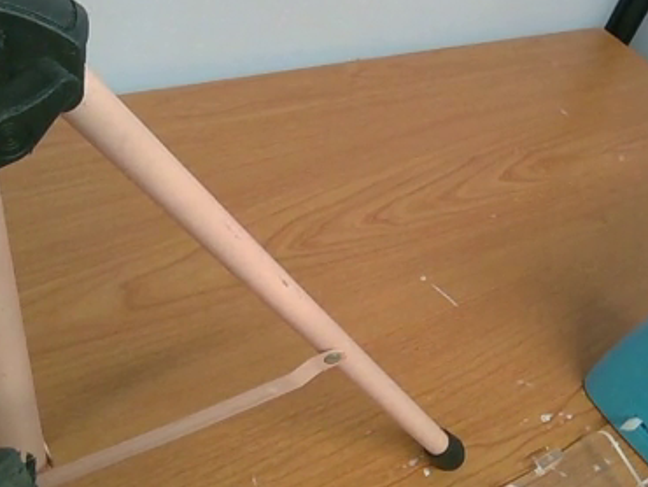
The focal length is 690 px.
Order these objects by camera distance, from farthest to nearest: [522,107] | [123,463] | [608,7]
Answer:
1. [608,7]
2. [522,107]
3. [123,463]

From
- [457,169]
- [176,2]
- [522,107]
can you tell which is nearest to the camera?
[176,2]

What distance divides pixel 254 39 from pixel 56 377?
0.345m

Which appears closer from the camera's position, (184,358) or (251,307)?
(184,358)

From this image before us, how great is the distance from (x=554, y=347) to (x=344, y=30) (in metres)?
0.356

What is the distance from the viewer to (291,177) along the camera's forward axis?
0.529 m

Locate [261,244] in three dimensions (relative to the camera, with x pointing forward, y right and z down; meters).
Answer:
(0.475, -0.042, 0.001)

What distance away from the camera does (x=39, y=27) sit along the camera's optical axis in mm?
148

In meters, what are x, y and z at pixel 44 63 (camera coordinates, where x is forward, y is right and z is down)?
(0.149, -0.060, -0.039)

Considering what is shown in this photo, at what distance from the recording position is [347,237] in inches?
19.54

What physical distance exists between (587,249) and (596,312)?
0.068 metres

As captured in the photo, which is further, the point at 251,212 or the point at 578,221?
the point at 578,221

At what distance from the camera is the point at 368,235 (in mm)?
503

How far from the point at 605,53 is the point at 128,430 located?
0.700 meters

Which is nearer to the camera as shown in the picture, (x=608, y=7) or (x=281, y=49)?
(x=281, y=49)

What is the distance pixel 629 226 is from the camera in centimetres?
57.4

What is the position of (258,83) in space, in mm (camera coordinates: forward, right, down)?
(607, -57, -141)

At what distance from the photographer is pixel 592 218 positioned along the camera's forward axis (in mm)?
572

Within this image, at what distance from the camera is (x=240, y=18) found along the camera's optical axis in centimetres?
57.5

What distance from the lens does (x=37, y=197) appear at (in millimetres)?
463

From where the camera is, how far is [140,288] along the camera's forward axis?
42.8 centimetres

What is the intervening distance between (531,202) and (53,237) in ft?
1.216

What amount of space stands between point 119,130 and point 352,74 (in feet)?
1.639
